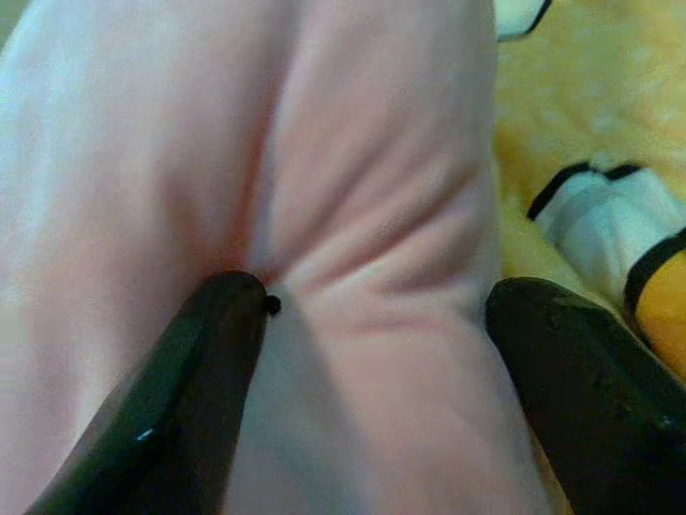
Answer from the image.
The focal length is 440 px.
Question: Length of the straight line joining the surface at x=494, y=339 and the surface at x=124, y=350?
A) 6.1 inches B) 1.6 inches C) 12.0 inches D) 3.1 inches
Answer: D

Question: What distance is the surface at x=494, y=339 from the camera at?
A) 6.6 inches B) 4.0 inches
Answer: B

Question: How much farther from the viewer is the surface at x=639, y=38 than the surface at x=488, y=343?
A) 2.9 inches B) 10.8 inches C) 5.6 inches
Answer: C

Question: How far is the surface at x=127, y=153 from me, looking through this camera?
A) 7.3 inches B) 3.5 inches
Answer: B

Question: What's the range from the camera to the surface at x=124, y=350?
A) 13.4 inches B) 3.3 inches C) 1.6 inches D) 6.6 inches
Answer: B

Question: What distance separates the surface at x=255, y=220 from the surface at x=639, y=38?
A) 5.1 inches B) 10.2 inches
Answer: B

